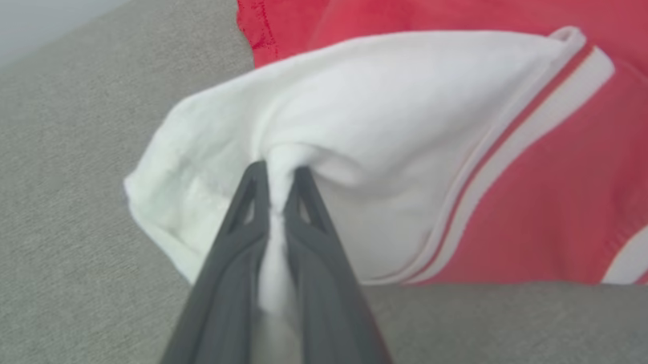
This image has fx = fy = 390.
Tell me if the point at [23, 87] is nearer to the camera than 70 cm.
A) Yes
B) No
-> A
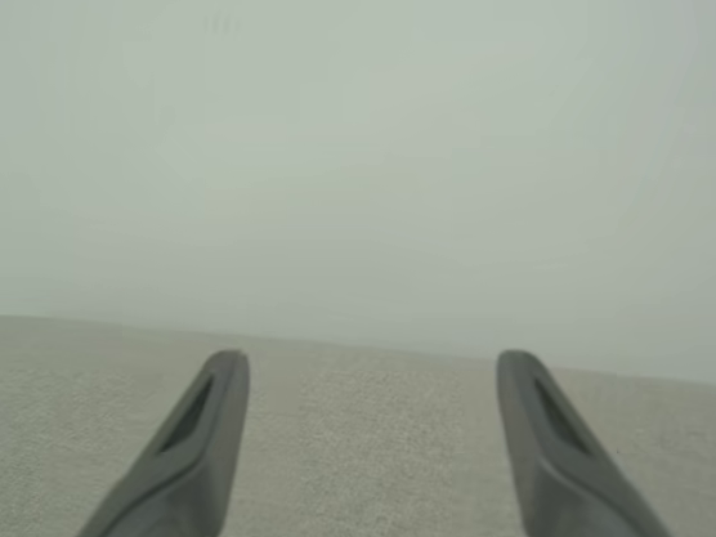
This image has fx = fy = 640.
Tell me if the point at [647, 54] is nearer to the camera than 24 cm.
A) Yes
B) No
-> B
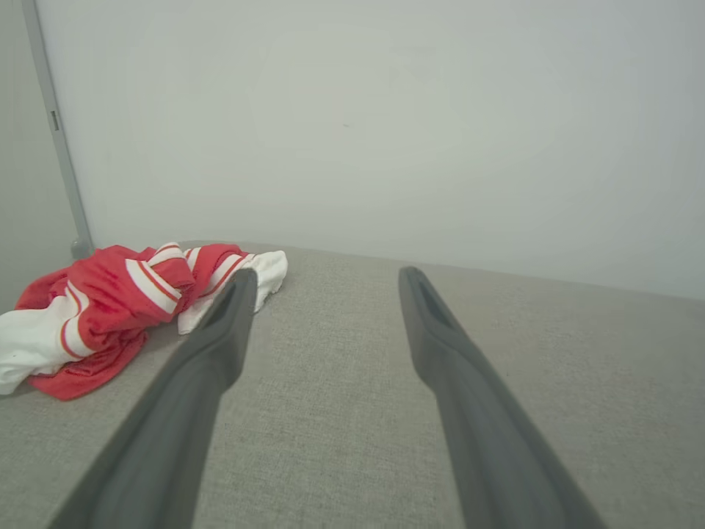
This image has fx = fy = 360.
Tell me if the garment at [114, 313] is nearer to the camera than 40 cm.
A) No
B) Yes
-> B
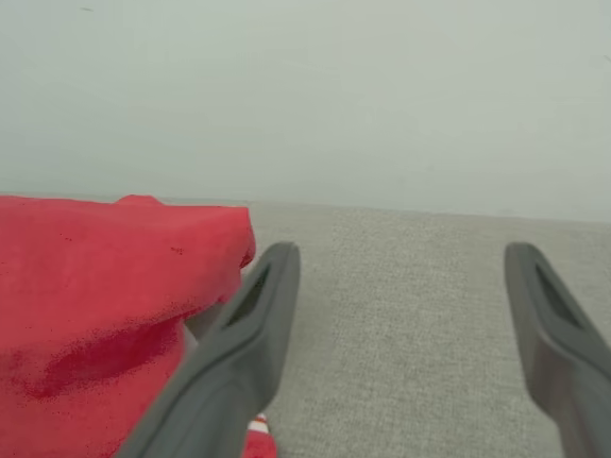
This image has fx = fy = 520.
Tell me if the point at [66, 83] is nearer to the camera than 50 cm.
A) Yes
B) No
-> B
